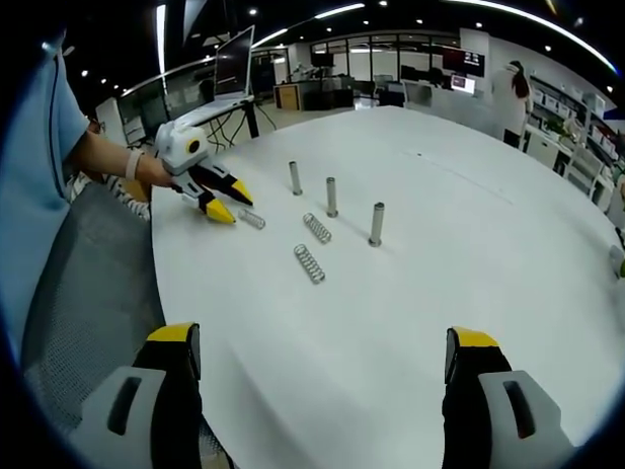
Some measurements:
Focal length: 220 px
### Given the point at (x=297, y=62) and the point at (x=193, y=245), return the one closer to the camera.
the point at (x=193, y=245)

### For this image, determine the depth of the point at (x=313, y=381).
roughly 15.2 centimetres

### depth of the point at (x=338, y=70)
roughly 451.7 centimetres

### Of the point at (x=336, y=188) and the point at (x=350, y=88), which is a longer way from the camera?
the point at (x=350, y=88)

